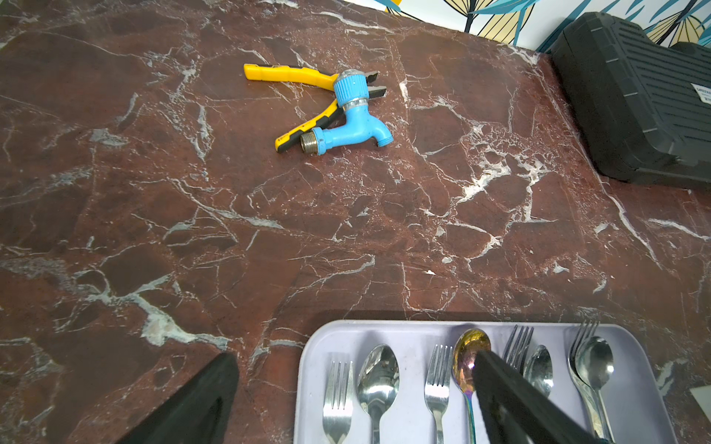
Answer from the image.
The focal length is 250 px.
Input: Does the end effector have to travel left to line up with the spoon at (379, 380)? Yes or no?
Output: No.
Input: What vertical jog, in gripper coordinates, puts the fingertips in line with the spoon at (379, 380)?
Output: Down 11.3cm.
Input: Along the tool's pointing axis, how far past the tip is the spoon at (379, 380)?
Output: 6.5cm.
